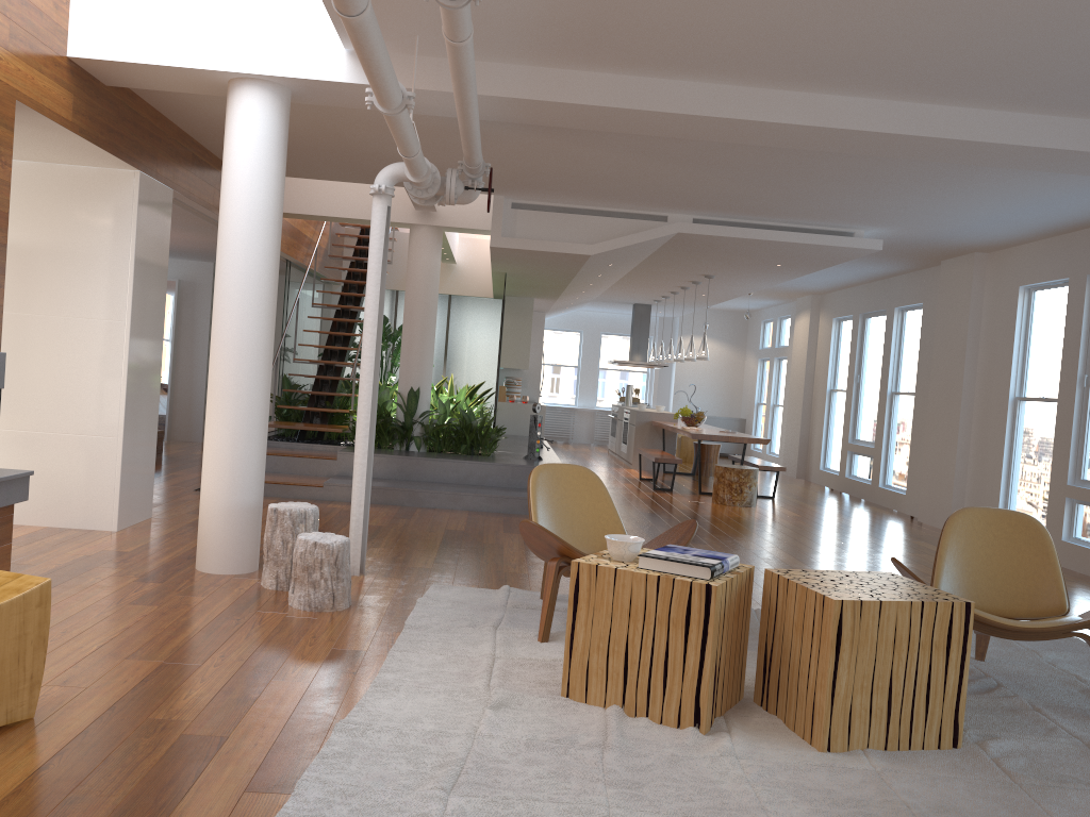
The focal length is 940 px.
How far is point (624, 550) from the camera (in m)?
3.504
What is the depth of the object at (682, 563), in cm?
347.4
